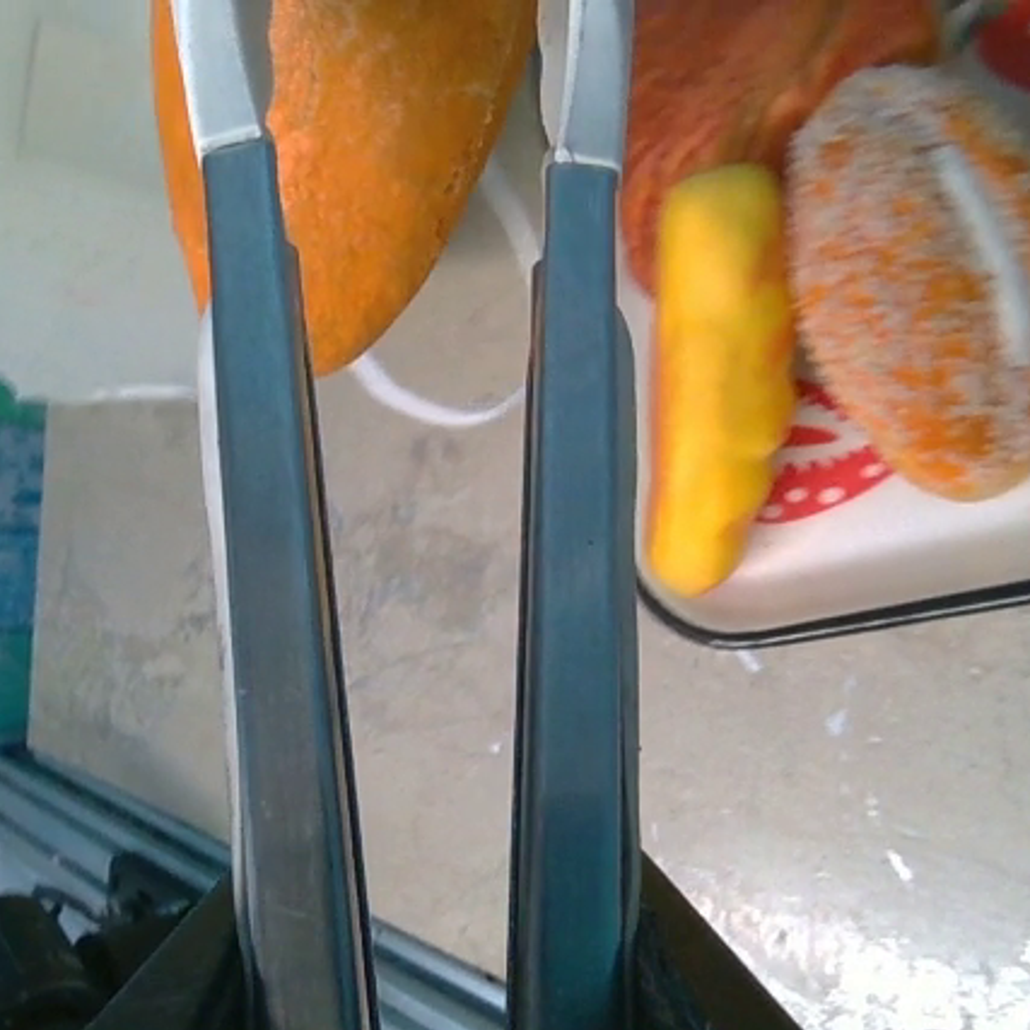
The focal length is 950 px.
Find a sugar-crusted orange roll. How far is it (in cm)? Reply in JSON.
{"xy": [937, 264], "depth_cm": 21.7}
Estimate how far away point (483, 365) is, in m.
0.39
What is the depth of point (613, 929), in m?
0.07
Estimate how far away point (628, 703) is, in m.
0.08
